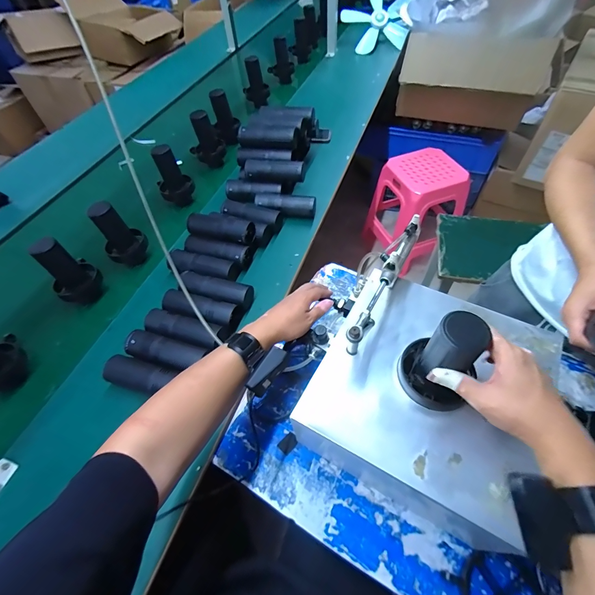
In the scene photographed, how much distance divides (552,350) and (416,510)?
0.315 metres

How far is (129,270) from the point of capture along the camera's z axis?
0.808 metres

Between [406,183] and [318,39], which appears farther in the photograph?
[318,39]

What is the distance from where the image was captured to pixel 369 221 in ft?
5.821

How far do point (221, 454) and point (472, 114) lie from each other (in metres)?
1.736

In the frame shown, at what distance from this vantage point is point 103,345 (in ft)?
2.281

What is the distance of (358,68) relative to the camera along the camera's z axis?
1.541 meters

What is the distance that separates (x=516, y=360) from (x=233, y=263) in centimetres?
56.7

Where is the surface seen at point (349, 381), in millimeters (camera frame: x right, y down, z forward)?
(75, 121, 464)

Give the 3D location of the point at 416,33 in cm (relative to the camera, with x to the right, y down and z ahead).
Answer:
(51.0, -112.8, 137.2)

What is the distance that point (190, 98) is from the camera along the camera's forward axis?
1342 millimetres

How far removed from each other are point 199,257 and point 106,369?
29.4cm

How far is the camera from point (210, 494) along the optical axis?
0.534 m

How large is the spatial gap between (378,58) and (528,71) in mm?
663

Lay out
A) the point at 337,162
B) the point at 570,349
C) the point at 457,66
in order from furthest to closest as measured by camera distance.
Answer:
1. the point at 457,66
2. the point at 337,162
3. the point at 570,349

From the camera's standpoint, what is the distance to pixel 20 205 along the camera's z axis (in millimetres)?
987

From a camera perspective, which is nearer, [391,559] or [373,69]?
[391,559]

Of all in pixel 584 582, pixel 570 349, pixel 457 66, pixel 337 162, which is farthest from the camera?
pixel 457 66

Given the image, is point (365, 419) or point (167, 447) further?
point (365, 419)

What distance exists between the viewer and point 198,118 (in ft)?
3.169

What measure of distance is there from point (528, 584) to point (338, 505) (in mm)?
266

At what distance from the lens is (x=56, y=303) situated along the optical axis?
0.762m

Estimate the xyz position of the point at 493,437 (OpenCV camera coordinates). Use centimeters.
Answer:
(24.5, 17.5, 40.1)
